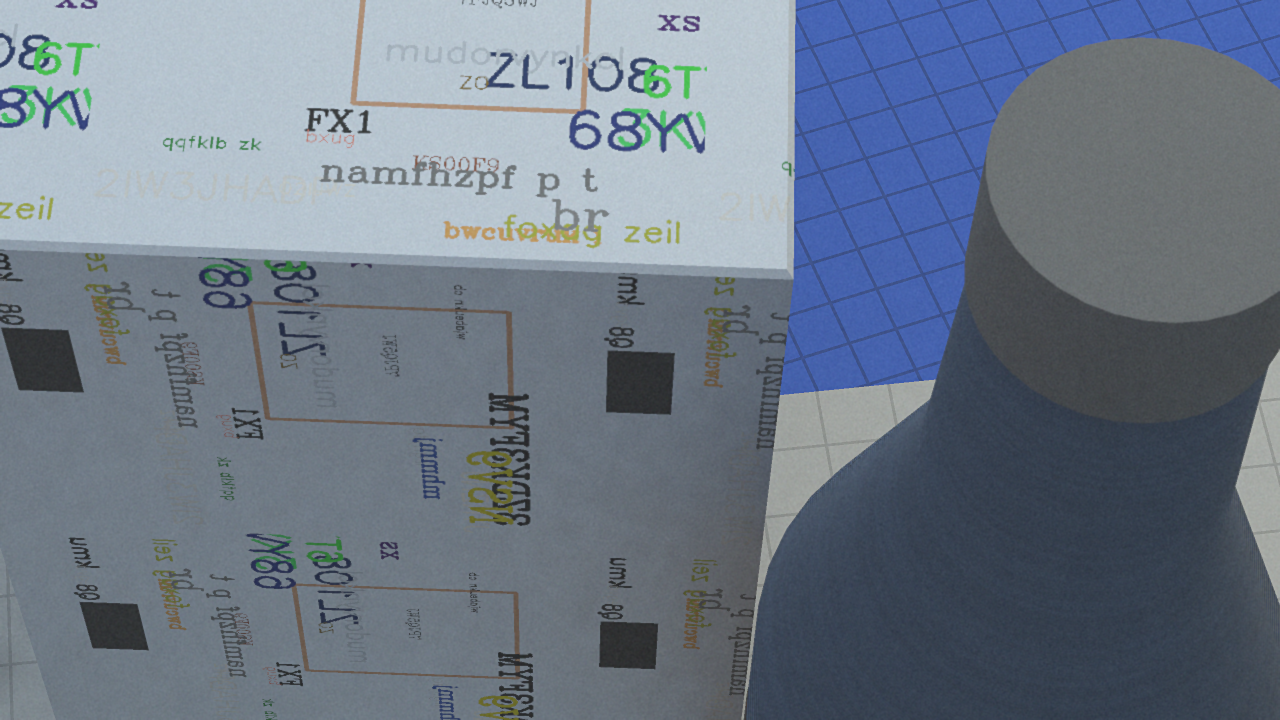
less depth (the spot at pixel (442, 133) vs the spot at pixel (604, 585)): the spot at pixel (442, 133)
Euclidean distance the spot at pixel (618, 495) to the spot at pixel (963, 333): 9.8 cm
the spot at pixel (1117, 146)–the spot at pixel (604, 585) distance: 14.4 cm
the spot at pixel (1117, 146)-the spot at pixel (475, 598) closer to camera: the spot at pixel (1117, 146)
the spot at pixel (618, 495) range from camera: 38.4 cm
